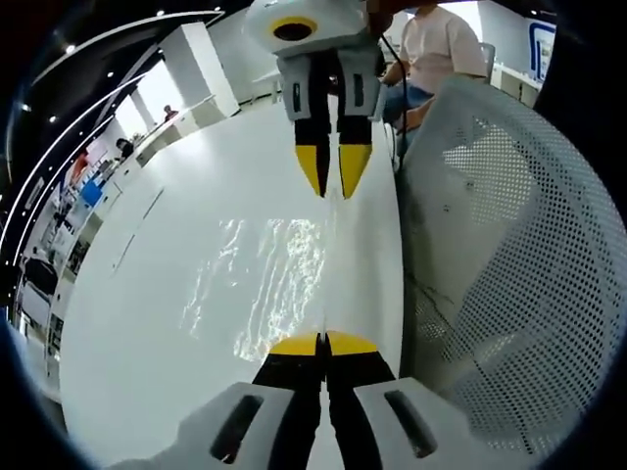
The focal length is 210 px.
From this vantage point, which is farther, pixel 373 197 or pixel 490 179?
pixel 373 197

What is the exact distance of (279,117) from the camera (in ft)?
1.730

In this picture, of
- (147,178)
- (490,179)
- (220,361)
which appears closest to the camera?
(490,179)

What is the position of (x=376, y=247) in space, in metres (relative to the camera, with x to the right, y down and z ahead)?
(0.059, 0.012, 0.205)

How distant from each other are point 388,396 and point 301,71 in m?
0.201

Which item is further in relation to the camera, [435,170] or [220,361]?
[435,170]

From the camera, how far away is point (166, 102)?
3409mm

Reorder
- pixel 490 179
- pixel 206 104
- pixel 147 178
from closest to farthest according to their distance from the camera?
pixel 490 179 → pixel 147 178 → pixel 206 104

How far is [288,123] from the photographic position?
470mm

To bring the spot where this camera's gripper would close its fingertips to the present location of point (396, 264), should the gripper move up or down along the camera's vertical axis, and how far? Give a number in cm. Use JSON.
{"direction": "up", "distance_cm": 2.2}

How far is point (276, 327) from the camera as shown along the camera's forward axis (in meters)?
0.177

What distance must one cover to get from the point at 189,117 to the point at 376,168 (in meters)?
3.741

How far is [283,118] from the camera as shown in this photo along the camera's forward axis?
505 mm

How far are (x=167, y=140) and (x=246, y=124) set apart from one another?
3138 millimetres

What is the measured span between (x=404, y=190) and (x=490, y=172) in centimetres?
13.7

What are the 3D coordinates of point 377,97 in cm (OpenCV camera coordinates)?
(4.2, -9.8, 11.9)

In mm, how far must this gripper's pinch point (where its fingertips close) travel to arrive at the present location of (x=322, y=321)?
54

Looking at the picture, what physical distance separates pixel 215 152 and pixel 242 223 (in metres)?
0.353

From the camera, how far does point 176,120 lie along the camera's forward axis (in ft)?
7.613

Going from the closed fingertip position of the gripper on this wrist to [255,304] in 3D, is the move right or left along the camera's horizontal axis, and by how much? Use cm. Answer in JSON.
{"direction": "left", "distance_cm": 6.2}

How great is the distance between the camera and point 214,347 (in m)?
0.174

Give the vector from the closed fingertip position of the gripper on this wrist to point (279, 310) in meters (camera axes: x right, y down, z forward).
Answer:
(-0.035, 0.022, 0.063)

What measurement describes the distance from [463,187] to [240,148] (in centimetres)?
46.9

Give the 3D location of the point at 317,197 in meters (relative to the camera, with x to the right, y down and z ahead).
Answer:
(-0.001, -0.050, 0.269)

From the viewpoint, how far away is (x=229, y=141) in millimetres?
506

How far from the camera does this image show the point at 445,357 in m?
0.120

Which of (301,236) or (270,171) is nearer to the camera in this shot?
(301,236)
